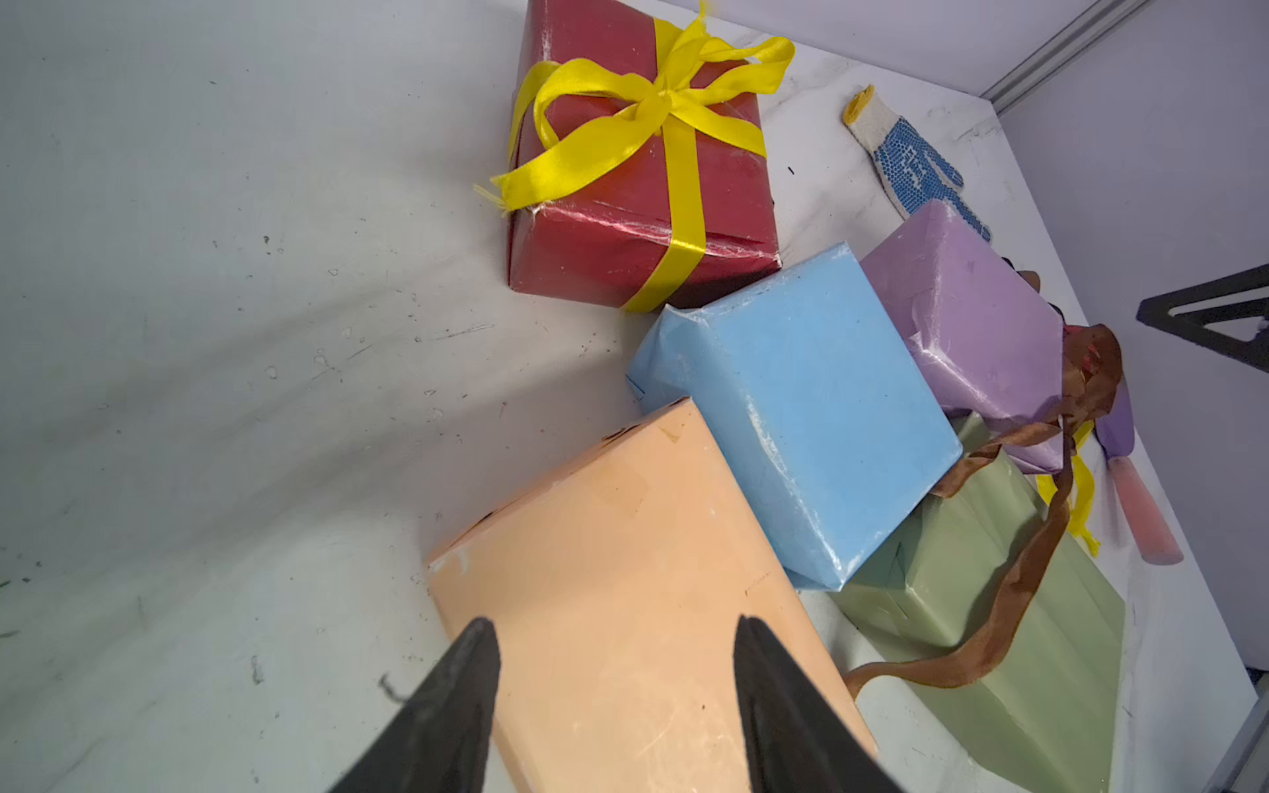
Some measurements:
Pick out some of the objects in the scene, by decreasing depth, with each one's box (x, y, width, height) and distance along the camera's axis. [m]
1. pink handled tool: [1095, 382, 89, 184], 0.483 m
2. blue dotted work glove: [843, 86, 148, 157], 0.445 m
3. brown ribbon: [844, 325, 278, 372], 0.444 m
4. yellow ribbon: [1037, 422, 63, 136], 0.420 m
5. purple gift box: [861, 200, 202, 273], 0.286 m
6. green gift box: [832, 415, 292, 378], 0.238 m
7. yellow ribbon: [491, 9, 303, 302], 0.214 m
8. blue gift box: [628, 243, 333, 347], 0.211 m
9. red gift box: [508, 0, 273, 307], 0.206 m
10. orange gift box: [429, 400, 447, 393], 0.166 m

